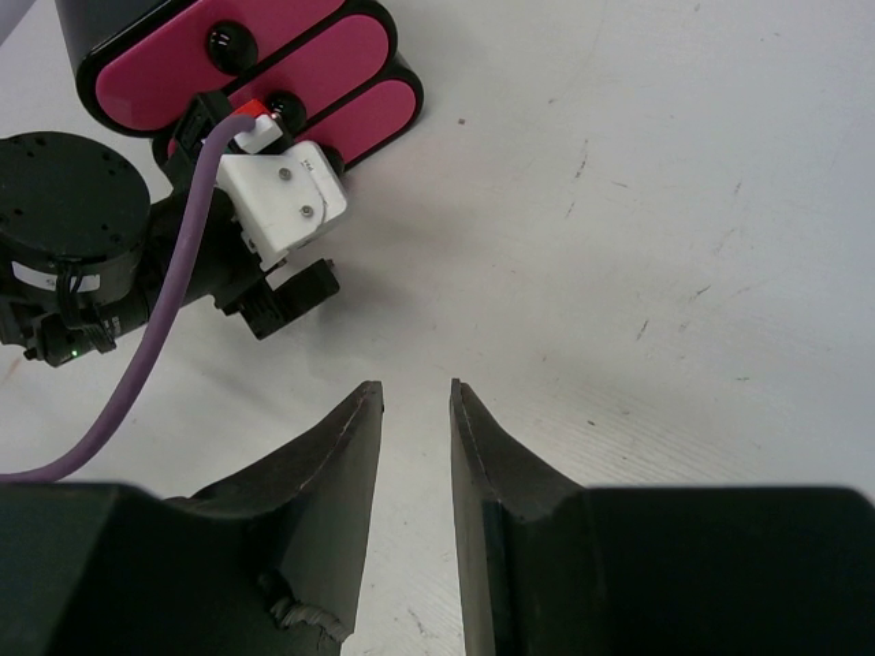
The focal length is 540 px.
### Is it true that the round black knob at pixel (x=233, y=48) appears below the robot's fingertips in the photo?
No.

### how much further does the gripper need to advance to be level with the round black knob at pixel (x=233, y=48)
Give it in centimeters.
25.5cm.

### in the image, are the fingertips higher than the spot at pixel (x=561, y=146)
No.

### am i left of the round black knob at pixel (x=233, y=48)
No.

